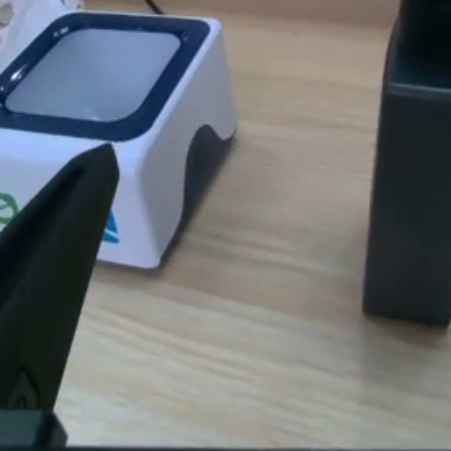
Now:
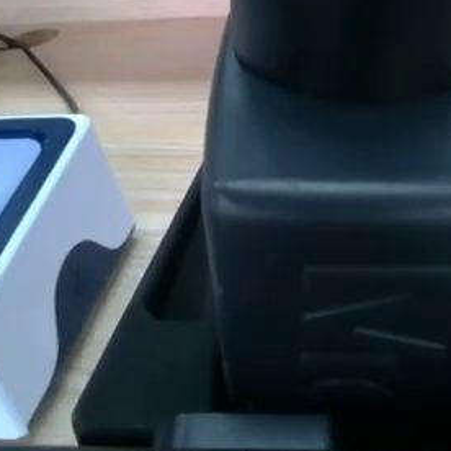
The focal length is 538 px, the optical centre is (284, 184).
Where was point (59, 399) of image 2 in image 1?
[178, 250]
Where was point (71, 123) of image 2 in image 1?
[206, 25]
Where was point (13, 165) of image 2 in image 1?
[156, 54]
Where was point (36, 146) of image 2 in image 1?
[176, 40]
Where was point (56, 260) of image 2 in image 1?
[190, 133]
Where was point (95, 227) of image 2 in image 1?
[214, 116]
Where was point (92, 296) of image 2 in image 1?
[206, 174]
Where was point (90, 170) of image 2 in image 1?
[217, 67]
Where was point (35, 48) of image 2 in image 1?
out of view
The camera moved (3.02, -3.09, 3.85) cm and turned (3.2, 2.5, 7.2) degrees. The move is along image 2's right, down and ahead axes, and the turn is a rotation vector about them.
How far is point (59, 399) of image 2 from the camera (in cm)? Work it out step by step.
Match in image 1: (178, 250)
Lens distortion: small
Without the rotation = (178, 250) rotated by (-3.2, -2.5, -7.2) degrees = (164, 296)
Shift in x = 164 - 59 = 105 px
Pixels from centre = 164 - 284 = -120 px
Depth = (focal length × move right - pixels from centre × move ahead) / shift = (538 × 3.02 - (-120) × 3.85) / 105 = (1624.76 - (-462)) / 105 = 2086.76 / 105 = 19.9 cm
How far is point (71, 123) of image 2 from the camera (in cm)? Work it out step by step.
Match in image 1: (206, 25)
Lens distortion: small
Without the rotation = (206, 25) rotated by (-3.2, -2.5, -7.2) degrees = (166, 68)
Shift in x = 166 - 71 = 95 px
Pixels from centre = 166 - 284 = -118 px
Depth = (focal length × move right - pixels from centre × move ahead) / shift = (538 × 3.02 - (-118) × 3.85) / 95 = (1624.76 - (-454.3)) / 95 = 2079.06 / 95 = 21.9 cm
